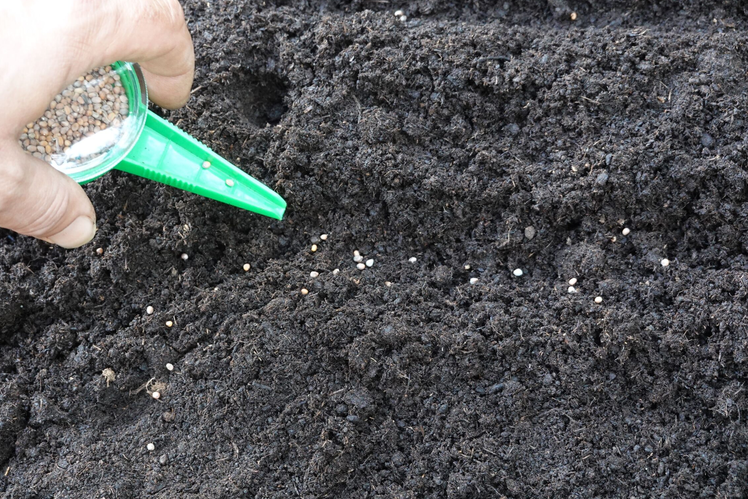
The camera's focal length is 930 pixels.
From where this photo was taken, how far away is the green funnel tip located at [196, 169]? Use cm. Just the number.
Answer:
39.6
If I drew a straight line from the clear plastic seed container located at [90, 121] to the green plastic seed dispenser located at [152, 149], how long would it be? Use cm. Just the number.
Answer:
3.3
